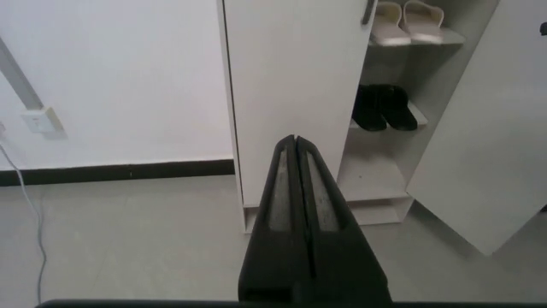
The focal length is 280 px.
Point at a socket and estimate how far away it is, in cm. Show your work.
Location: (40, 119)
Opposite edges: (27, 123), (57, 118)
Apparent size = √((57 − 27)² + (123 − 118)²) = 30 px
Real size ≈ 9.0 cm
Depth = focal length × real size ÷ apparent size = 280 × 9.0 ÷ 30 = 84.0 cm
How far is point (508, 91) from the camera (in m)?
0.555
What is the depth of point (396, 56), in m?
0.858
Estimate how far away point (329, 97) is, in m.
0.587
